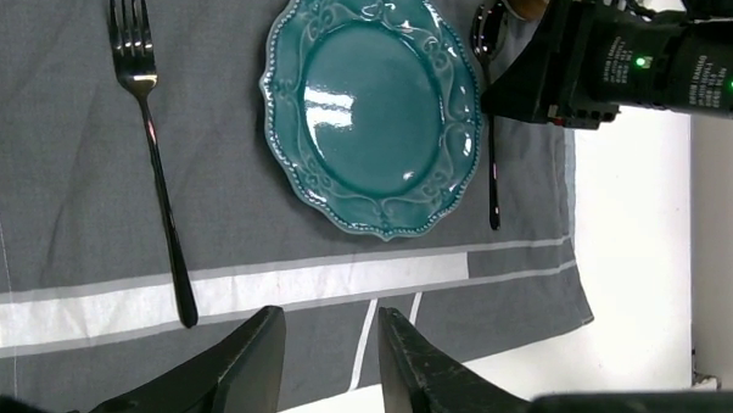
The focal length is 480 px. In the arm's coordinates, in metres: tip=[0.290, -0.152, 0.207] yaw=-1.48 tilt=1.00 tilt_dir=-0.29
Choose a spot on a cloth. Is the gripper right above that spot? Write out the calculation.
Cloth: at (57, 223)
Spot straight below the gripper: (191, 289)
Offset right in the image ≈ -0.078 m
Offset up in the image ≈ 0.040 m
Image right, in the arm's axes = (cos(yaw), sin(yaw)) = (cos(-1.48), sin(-1.48)) = (0.091, -0.996)
Image up, in the arm's axes = (-sin(yaw), cos(yaw)) = (0.996, 0.091)
Move = offset right × image right + offset up × image up = -0.078 × (0.091, -0.996) + 0.040 × (0.996, 0.091) = (0.033, 0.081) m
Target = tip + move = (0.290, -0.152) + (0.033, 0.081) = (0.323, -0.071) m
Distance to move = √(0.033² + 0.081²) = 0.087 m
Lined up (within 0.02 m)? 0.087 ≥ 0.02, so no
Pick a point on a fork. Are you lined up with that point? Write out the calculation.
Fork: at (130, 43)
Spot straight below the gripper: (191, 289)
Offset right in the image ≈ -0.039 m
Offset up in the image ≈ 0.151 m
Image right, in the arm's axes = (cos(yaw), sin(yaw)) = (cos(-1.48), sin(-1.48)) = (0.091, -0.996)
Image up, in the arm's axes = (-sin(yaw), cos(yaw)) = (0.996, 0.091)
Move = offset right × image right + offset up × image up = -0.039 × (0.091, -0.996) + 0.151 × (0.996, 0.091) = (0.147, 0.053) m
Target = tip + move = (0.290, -0.152) + (0.147, 0.053) = (0.437, -0.099) m
Distance to move = √(0.147² + 0.053²) = 0.156 m
Lined up (within 0.02 m)? 0.156 ≥ 0.02, so no
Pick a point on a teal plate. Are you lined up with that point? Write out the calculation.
Teal plate: at (369, 87)
Spot straight below the gripper: (191, 289)
Offset right in the image ≈ 0.136 m
Offset up in the image ≈ 0.156 m
Image right, in the arm's axes = (cos(yaw), sin(yaw)) = (cos(-1.48), sin(-1.48)) = (0.091, -0.996)
Image up, in the arm's axes = (-sin(yaw), cos(yaw)) = (0.996, 0.091)
Move = offset right × image right + offset up × image up = 0.136 × (0.091, -0.996) + 0.156 × (0.996, 0.091) = (0.168, -0.121) m
Target = tip + move = (0.290, -0.152) + (0.168, -0.121) = (0.458, -0.273) m
Distance to move = √(0.168² + (-0.121)²) = 0.207 m
Lined up (within 0.02 m)? 0.207 ≥ 0.02, so no
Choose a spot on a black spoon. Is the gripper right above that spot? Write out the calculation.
Black spoon: at (487, 37)
Spot straight below the gripper: (191, 289)
Offset right in the image ≈ 0.262 m
Offset up in the image ≈ 0.225 m
Image right, in the arm's axes = (cos(yaw), sin(yaw)) = (cos(-1.48), sin(-1.48)) = (0.091, -0.996)
Image up, in the arm's axes = (-sin(yaw), cos(yaw)) = (0.996, 0.091)
Move = offset right × image right + offset up × image up = 0.262 × (0.091, -0.996) + 0.225 × (0.996, 0.091) = (0.248, -0.240) m
Target = tip + move = (0.290, -0.152) + (0.248, -0.240) = (0.538, -0.392) m
Distance to move = √(0.248² + (-0.240)²) = 0.345 m
Lined up (within 0.02 m)? 0.345 ≥ 0.02, so no
